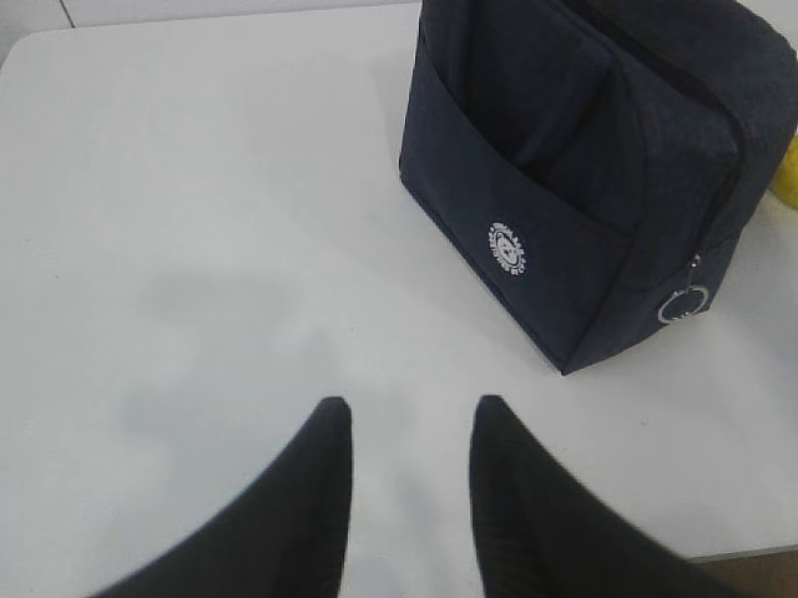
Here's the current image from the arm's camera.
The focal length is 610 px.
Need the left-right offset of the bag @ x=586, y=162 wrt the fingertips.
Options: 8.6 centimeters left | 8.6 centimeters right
8.6 centimeters right
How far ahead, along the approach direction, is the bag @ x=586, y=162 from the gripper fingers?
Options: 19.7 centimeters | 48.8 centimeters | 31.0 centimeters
19.7 centimeters
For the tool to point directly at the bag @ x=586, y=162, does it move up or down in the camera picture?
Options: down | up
up
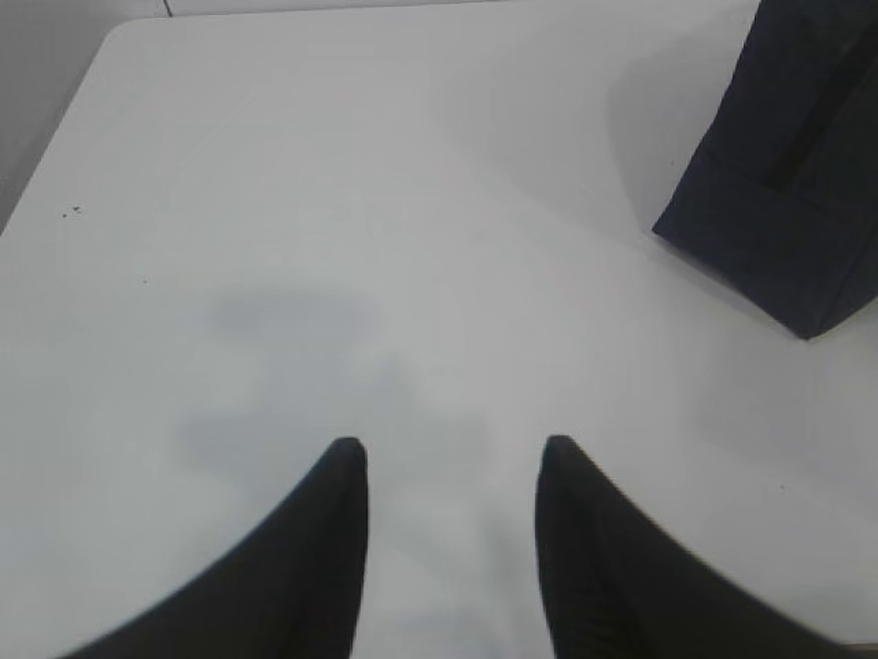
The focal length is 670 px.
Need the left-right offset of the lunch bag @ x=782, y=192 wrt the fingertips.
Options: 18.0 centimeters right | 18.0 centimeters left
18.0 centimeters right
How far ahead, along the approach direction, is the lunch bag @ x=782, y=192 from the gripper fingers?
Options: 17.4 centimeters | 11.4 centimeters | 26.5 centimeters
26.5 centimeters
